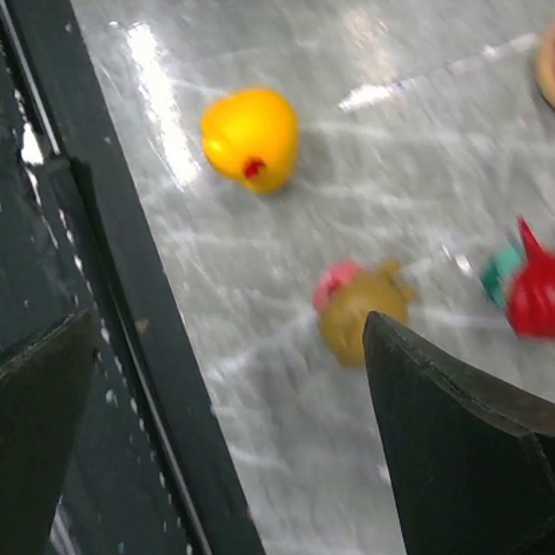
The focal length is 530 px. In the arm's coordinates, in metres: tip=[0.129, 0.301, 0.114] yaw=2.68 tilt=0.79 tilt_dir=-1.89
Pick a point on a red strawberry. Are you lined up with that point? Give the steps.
Red strawberry: at (546, 296)
Where the gripper would land if lowered vertically: (268, 277)
Offset right in the image: about 0.106 m
Offset up in the image: about 0.002 m
Image right, in the arm's axes = (cos(yaw), sin(yaw)) = (cos(2.68), sin(2.68)) = (-0.895, 0.445)
Image up, in the arm's axes = (-sin(yaw), cos(yaw)) = (-0.445, -0.895)
Move = offset right * image right + offset up * image up = 0.106 * (-0.895, 0.445) + 0.002 * (-0.445, -0.895) = (-0.096, 0.045) m
New position = tip + move = (0.129, 0.301) + (-0.096, 0.045) = (0.033, 0.346) m
Length of the move = sqrt((-0.096)^2 + 0.045^2) = 0.106 m
Lined up (within 0.02 m)? 0.106 >= 0.02, so no
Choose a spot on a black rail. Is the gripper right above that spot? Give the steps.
Black rail: at (115, 329)
Where the gripper would land if lowered vertically: (268, 277)
Offset right in the image: about -0.077 m
Offset up in the image: about -0.027 m
Image right, in the arm's axes = (cos(yaw), sin(yaw)) = (cos(2.68), sin(2.68)) = (-0.895, 0.445)
Image up, in the arm's axes = (-sin(yaw), cos(yaw)) = (-0.445, -0.895)
Move = offset right * image right + offset up * image up = -0.077 * (-0.895, 0.445) + (-0.027) * (-0.445, -0.895) = (0.081, -0.010) m
New position = tip + move = (0.129, 0.301) + (0.081, -0.010) = (0.210, 0.291) m
Length of the move = sqrt(0.081^2 + (-0.010)^2) = 0.082 m
Lined up (within 0.02 m)? 0.082 >= 0.02, so no
